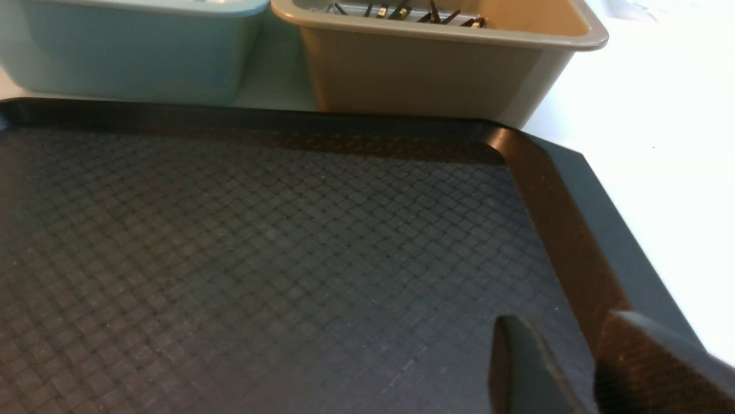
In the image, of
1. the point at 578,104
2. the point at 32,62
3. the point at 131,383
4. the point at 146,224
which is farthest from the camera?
the point at 578,104

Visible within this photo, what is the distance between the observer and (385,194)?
33.2cm

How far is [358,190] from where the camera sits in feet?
1.092

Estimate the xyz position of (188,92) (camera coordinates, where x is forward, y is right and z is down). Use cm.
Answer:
(38.1, -13.9, -9.0)

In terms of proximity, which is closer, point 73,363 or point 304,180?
point 73,363

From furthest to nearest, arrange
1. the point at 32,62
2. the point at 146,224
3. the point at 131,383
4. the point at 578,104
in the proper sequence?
the point at 578,104 → the point at 32,62 → the point at 146,224 → the point at 131,383

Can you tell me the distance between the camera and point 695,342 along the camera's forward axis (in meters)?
0.245

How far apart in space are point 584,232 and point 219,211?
8.30 inches

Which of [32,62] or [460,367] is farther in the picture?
[32,62]

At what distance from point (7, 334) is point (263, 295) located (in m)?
0.114

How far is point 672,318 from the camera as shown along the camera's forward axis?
0.252 m

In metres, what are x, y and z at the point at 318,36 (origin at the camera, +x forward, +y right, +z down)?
(0.333, -0.038, -0.115)

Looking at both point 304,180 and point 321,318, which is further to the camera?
point 304,180

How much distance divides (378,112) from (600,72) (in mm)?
251

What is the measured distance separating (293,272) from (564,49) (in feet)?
0.721

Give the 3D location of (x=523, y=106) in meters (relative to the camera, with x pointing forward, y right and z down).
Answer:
(0.392, 0.109, -0.082)

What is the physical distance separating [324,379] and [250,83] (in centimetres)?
26.9

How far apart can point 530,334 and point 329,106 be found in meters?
0.313

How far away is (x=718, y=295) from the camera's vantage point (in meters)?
0.300

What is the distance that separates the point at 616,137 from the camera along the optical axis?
0.420 metres

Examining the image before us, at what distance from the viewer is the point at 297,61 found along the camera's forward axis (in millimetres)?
454

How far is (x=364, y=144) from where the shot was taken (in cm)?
37.0

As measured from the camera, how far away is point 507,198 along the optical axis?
341 mm
